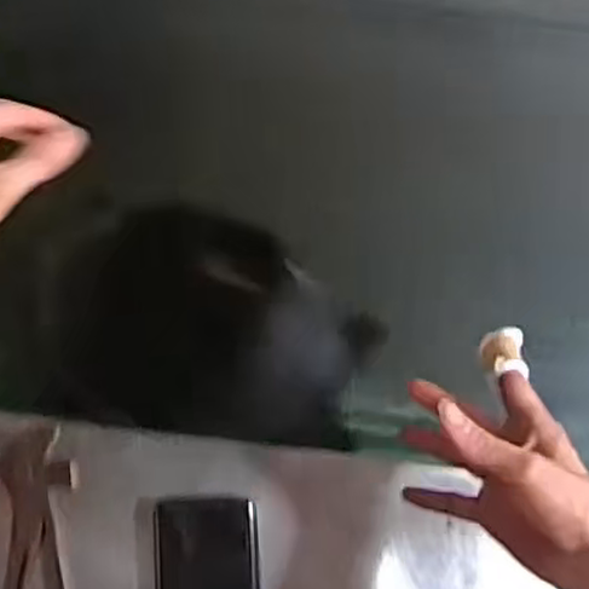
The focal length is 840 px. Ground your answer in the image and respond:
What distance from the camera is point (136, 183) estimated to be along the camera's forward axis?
713mm

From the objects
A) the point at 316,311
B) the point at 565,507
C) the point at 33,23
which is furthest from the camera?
the point at 33,23

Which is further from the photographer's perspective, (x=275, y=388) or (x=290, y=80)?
(x=290, y=80)

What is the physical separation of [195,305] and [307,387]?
0.393 ft

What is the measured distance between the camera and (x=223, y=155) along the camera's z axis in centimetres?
72.3

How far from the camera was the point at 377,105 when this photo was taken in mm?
752

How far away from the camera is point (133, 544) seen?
2.102 feet

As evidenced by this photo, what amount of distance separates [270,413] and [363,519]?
0.122m

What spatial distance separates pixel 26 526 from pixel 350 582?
0.843 ft

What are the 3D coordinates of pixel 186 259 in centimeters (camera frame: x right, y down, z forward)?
(-8.8, -2.9, 68.2)

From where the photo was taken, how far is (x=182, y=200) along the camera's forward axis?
2.363 ft

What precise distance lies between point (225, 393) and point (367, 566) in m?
0.176

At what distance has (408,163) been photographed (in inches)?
30.36

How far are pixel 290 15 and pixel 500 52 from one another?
190mm

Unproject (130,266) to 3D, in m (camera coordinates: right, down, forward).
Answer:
(-0.141, -0.024, 0.716)

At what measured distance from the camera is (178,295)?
705 millimetres

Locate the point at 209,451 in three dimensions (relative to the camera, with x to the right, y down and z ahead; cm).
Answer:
(-6.7, 12.5, 66.6)

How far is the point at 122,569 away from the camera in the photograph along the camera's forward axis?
2.089 ft

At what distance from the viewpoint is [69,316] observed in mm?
708

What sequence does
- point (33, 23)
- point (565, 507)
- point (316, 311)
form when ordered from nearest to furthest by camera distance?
point (565, 507) < point (316, 311) < point (33, 23)

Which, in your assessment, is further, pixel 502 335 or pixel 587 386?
pixel 587 386

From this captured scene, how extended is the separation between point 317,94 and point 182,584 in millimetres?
419

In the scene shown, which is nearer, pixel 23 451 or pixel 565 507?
pixel 565 507
